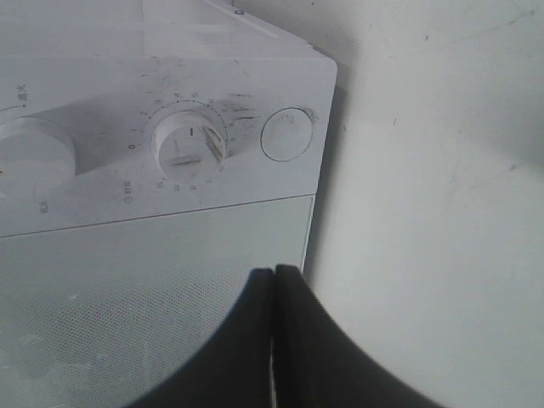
The microwave seen at [171, 238] is at a depth of 10 inches.
The spot at pixel [504, 359] is at a depth of 7 inches.
The spot at pixel [438, 307] is at a depth of 9 inches.
The round button seen at [286, 133] is at a depth of 10 inches.
The spot at pixel [118, 276] is at a depth of 10 inches.
The spot at pixel [79, 18] is at a depth of 11 inches.
The camera is separated from the spot at pixel [140, 99] by 8 inches.
